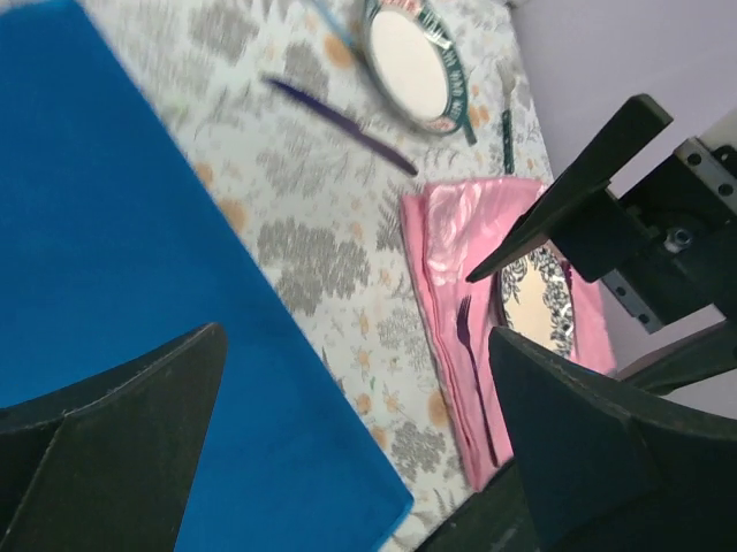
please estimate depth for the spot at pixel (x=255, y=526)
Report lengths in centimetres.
33.6 cm.
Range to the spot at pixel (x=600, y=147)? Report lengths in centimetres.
22.7 cm.
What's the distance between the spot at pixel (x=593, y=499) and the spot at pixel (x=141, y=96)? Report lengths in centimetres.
37.3 cm.
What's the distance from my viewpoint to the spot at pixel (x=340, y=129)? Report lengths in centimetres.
47.7 cm.
